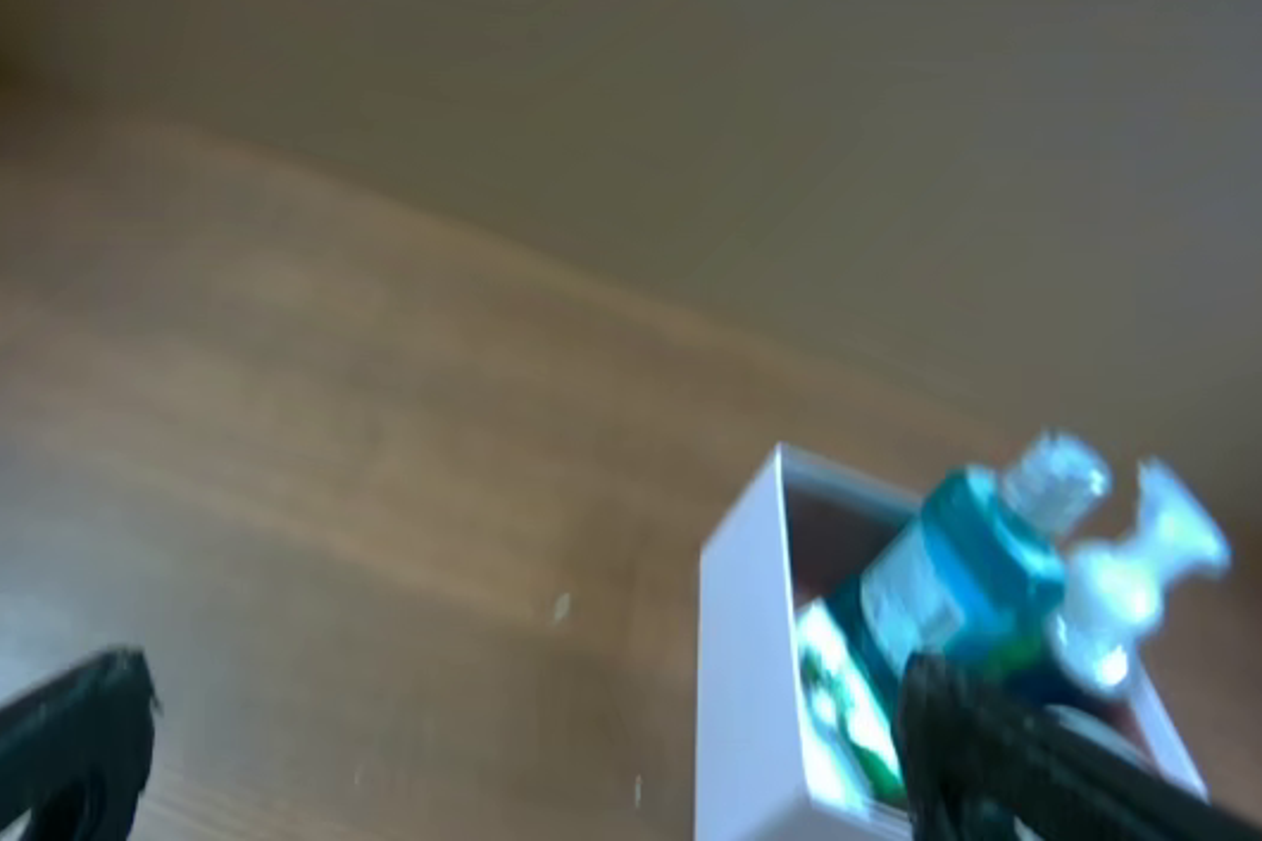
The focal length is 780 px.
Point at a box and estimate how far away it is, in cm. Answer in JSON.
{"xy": [815, 518], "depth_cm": 43.1}
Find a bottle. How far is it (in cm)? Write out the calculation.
Location: (958, 592)
Opposite edges: (941, 487), (1020, 634)
Size in pixels = sqrt((1020 - 941)^2 + (634 - 487)^2) = 167 px
Actual size: about 7.4 cm
Depth = focal length * actual size / size in pixels = 780 * 7.4 / 167 = 34.6 cm
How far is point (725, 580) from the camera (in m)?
0.413
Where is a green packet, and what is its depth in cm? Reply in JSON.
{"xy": [846, 711], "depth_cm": 35.8}
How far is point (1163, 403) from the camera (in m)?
0.668
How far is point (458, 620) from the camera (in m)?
0.384
